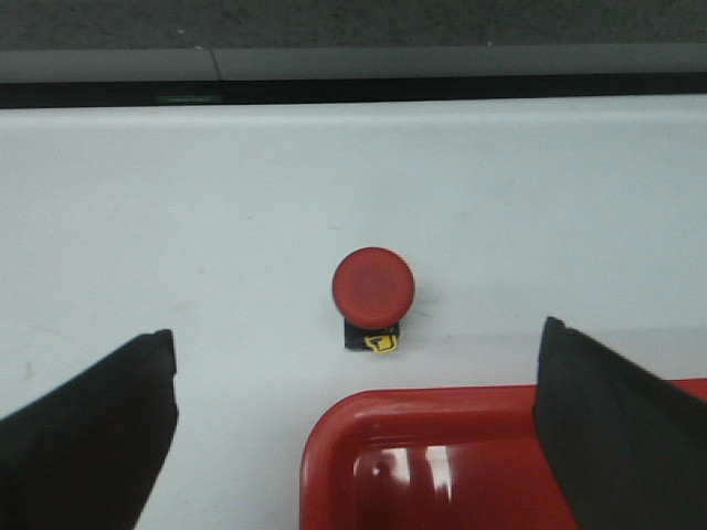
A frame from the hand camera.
The table at pixel (x=222, y=221) or the red button at pixel (x=375, y=287), which one's closer? Reply in plain English.
When the red button at pixel (x=375, y=287) and the table at pixel (x=222, y=221) are compared by distance to the camera, the closer is the red button.

The red tray at pixel (x=333, y=443) or point (x=212, y=265), which one's closer? Reply in plain English.
When point (x=212, y=265) and the red tray at pixel (x=333, y=443) are compared by distance to the camera, the closer is the red tray at pixel (x=333, y=443).

Point (x=619, y=351) or point (x=623, y=444), which one's closer? Reply in plain English.
When point (x=623, y=444) and point (x=619, y=351) are compared by distance to the camera, the closer is point (x=623, y=444).

Point (x=637, y=448) or point (x=87, y=72), which one's closer? Reply in plain English.
When point (x=87, y=72) and point (x=637, y=448) are compared by distance to the camera, the closer is point (x=637, y=448).

Say the depth of point (x=208, y=330). In cm, please. Reply in plain English.
Point (x=208, y=330) lies at roughly 30.1 cm from the camera.

From where this photo was taken, how far away is point (x=243, y=321)? In cm, please. Reply in plain English.
Measured from the camera, point (x=243, y=321) is 30.3 cm away.

Length of the straight line joining the red tray at pixel (x=333, y=443) and the table at pixel (x=222, y=221)? In cm, please. Reply in plain English.
Between the red tray at pixel (x=333, y=443) and the table at pixel (x=222, y=221), the distance is 14.4 cm.

